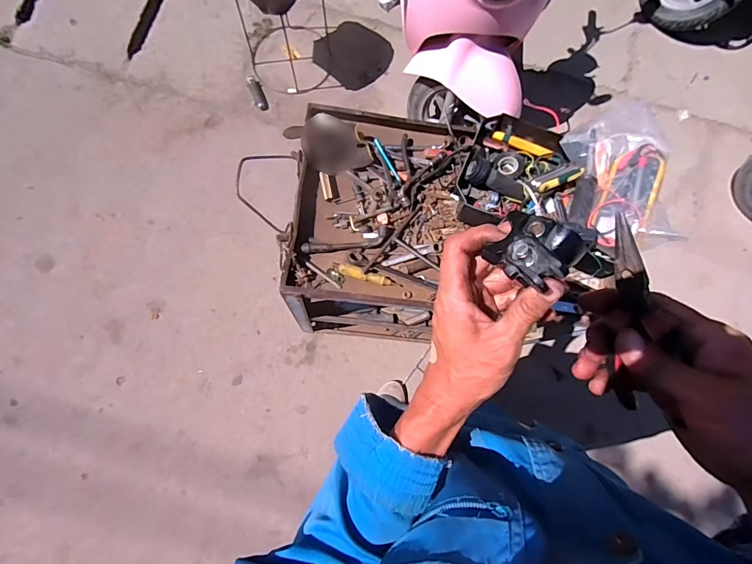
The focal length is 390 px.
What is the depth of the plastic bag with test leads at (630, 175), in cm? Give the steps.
Edge pixels: (605, 110), (649, 248)
Actual span across the view: about 26.1 cm
Span in pixels = sqrt((649 - 605)^2 + (248 - 110)^2) = 145 px
Depth = focal length * actual span / span in pixels = 390 * 26.1 / 145 = 70.2 cm
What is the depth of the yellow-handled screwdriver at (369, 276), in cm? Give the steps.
Edge pixels: (337, 267), (394, 283)
Actual span across the view: about 11.4 cm
Span in pixels = sqrt((394 - 337)^2 + (283 - 267)^2) = 59 px
Depth = focal length * actual span / span in pixels = 390 * 11.4 / 59 = 75.4 cm
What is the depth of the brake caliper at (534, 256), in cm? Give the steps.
Edge pixels: (509, 213), (577, 262)
Actual span across the view: about 5.7 cm
Span in pixels = sqrt((577 - 509)^2 + (262 - 213)^2) = 84 px
Depth = focal length * actual span / span in pixels = 390 * 5.7 / 84 = 26.5 cm
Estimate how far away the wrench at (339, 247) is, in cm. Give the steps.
Edge pixels: (300, 251), (390, 234)
Actual span across the view: about 17.9 cm
Span in pixels = sqrt((390 - 300)^2 + (251 - 234)^2) = 92 px
Depth = focal length * actual span / span in pixels = 390 * 17.9 / 92 = 75.9 cm
